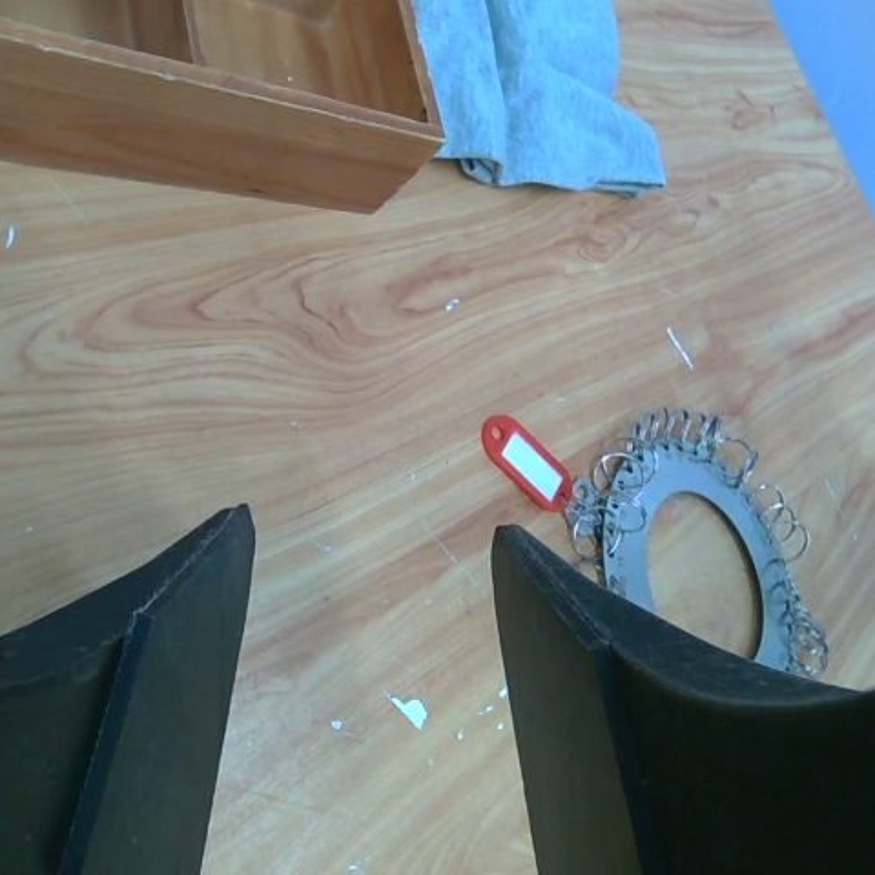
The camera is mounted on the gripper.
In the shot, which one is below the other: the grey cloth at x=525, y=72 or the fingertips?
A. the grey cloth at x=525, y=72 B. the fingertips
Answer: B. the fingertips
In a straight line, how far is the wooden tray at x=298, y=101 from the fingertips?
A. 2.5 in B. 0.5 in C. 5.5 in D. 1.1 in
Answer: C. 5.5 in
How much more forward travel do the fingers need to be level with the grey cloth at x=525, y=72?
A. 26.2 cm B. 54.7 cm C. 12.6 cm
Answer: A. 26.2 cm
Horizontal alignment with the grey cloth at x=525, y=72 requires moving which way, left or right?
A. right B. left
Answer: A. right
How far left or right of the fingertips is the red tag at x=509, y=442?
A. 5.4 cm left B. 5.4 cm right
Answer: B. 5.4 cm right
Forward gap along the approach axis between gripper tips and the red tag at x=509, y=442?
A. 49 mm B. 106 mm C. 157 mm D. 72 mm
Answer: B. 106 mm
